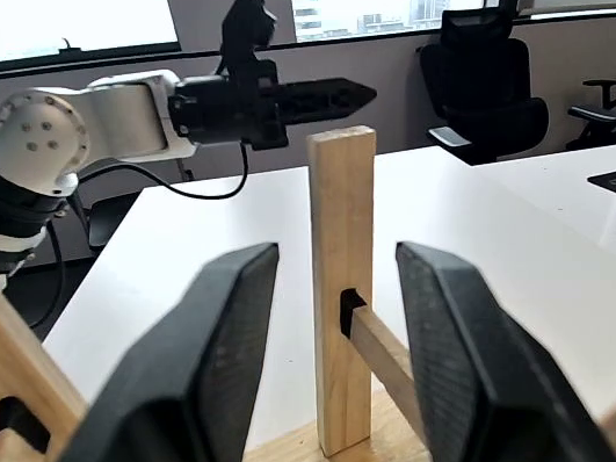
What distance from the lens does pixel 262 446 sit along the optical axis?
25.7cm

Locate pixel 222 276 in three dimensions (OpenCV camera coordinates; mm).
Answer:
(-18, 10, 73)

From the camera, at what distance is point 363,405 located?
233 millimetres

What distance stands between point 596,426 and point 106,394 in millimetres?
72

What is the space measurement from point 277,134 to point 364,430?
0.762 feet

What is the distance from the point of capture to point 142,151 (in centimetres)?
29.9

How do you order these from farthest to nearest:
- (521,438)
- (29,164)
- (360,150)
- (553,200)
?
(553,200)
(29,164)
(360,150)
(521,438)

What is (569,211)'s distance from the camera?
0.524 m

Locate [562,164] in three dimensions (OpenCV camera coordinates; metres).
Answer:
(0.505, -0.132, 0.677)

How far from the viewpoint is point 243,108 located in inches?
11.19

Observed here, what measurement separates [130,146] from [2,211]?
4.05 inches

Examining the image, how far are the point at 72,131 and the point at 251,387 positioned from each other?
27.8 centimetres

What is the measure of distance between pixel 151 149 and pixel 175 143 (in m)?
0.020

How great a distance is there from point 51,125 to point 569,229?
0.602 meters

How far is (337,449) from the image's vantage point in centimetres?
24.0

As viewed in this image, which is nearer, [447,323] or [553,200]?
[447,323]

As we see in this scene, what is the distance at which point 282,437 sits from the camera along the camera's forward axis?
0.860ft

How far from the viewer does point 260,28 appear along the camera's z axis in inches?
10.82

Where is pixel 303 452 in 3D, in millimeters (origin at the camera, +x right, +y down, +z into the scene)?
(-3, 158, 248)

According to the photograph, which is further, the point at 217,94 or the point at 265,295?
the point at 217,94

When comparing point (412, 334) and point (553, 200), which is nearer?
point (412, 334)

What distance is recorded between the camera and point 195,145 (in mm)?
312

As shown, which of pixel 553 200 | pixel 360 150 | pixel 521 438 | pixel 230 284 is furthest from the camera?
pixel 553 200
